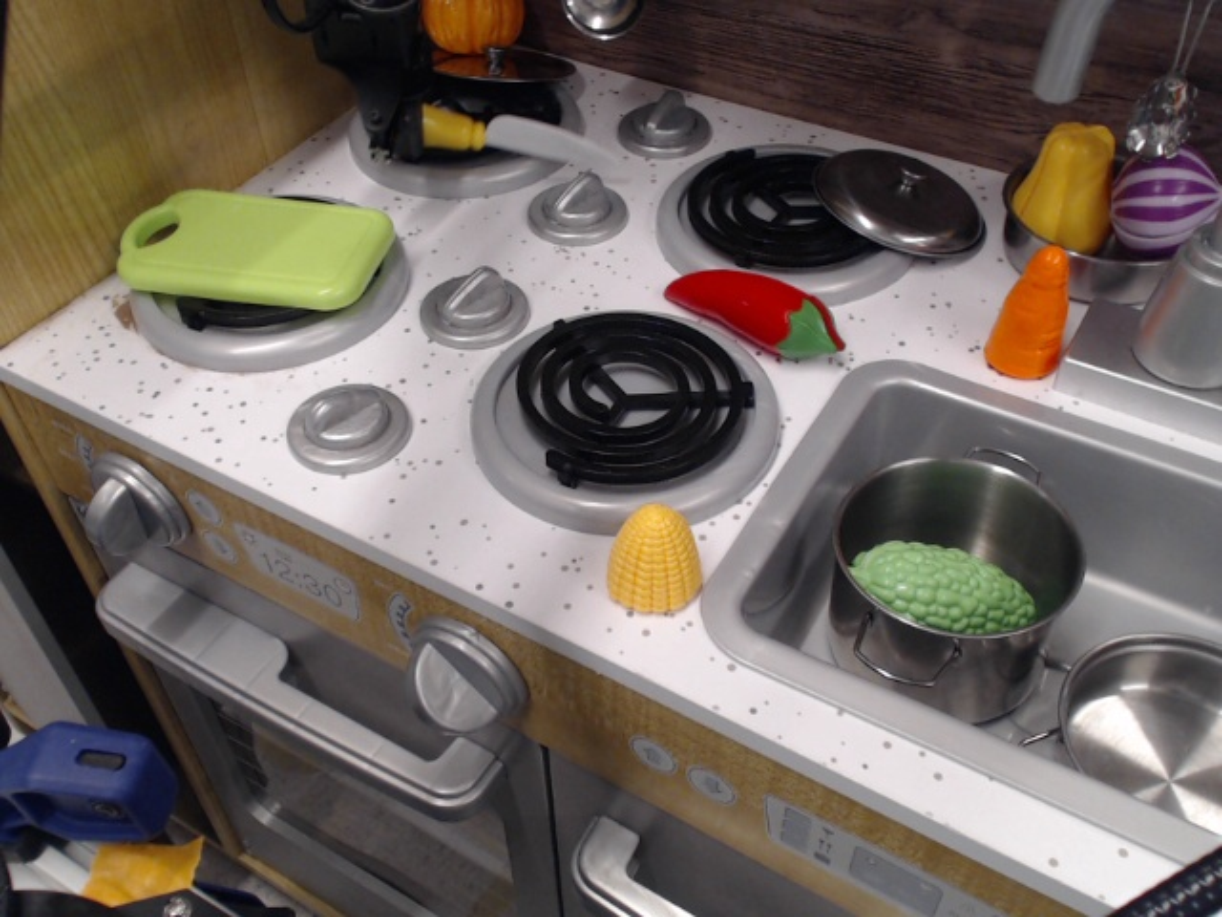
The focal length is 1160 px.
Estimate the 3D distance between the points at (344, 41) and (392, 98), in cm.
3.4
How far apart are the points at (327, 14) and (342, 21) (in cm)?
0.8
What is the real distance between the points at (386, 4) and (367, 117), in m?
0.055
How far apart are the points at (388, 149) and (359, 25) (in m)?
0.060
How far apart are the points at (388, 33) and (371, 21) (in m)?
0.010
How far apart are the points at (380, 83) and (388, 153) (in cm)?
3.4
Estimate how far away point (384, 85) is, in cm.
57.9
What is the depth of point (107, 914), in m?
0.259
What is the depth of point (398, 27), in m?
0.554
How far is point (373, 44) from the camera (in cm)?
56.7
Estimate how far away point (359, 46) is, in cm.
56.9
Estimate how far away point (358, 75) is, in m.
0.580
